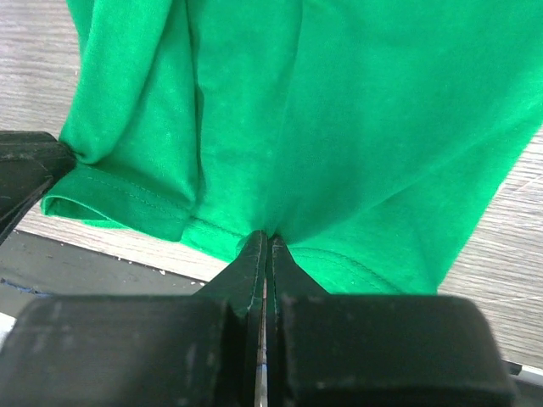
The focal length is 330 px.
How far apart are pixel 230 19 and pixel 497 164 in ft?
0.421

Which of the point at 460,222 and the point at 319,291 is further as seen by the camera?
the point at 460,222

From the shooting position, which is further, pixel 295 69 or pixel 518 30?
pixel 295 69

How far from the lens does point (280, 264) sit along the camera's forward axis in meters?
0.103

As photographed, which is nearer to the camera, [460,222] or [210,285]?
[210,285]

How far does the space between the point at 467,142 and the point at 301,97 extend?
0.227 feet

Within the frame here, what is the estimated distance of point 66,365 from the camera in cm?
3.0

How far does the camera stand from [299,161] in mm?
156

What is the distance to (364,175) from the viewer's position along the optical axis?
14.7cm

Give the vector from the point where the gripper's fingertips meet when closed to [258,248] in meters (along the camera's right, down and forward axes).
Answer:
(-0.002, -0.002, -0.029)

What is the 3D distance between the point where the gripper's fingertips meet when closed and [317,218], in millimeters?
29

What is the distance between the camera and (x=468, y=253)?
0.526 feet

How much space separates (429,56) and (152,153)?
134mm

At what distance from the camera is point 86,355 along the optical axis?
0.030 meters

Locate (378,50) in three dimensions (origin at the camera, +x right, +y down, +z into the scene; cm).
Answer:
(4.2, -6.0, 12.9)

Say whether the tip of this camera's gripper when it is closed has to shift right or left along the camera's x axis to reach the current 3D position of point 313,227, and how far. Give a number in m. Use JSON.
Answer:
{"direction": "right", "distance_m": 0.023}

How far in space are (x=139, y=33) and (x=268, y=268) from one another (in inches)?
4.54

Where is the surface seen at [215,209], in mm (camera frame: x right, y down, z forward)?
(-32, 3, 187)

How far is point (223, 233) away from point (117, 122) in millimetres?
81

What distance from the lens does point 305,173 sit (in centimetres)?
15.6

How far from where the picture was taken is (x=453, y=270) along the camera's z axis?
0.545ft

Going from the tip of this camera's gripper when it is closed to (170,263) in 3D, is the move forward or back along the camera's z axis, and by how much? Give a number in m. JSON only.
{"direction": "forward", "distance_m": 0.076}

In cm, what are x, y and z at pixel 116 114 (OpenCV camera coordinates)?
(-7.3, -4.2, 15.5)

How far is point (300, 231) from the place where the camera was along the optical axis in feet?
0.547

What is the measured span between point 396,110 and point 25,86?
217 millimetres

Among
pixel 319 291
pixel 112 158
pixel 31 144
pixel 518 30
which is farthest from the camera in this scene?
pixel 112 158

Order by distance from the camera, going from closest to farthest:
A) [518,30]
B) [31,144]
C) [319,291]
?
[319,291]
[518,30]
[31,144]
